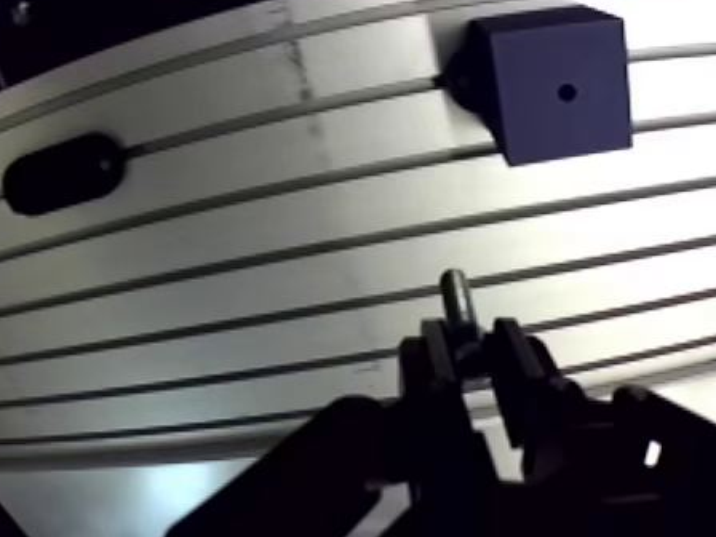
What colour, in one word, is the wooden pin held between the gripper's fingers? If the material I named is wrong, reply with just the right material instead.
Metal

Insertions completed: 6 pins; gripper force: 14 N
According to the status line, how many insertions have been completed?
The status line says 6 pins have been inserted.

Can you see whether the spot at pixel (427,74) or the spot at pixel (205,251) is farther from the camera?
My answer is the spot at pixel (205,251).

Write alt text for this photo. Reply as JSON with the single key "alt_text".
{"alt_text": "A dark gripper holds a metal pin over a pale grooved surface with two dark parts on it."}

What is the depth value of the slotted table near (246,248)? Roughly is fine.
I'd say 43 centimeters.

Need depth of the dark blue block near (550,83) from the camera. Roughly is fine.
I'd estimate 30 centimeters.

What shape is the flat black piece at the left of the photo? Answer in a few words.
Oblong with rounded ends

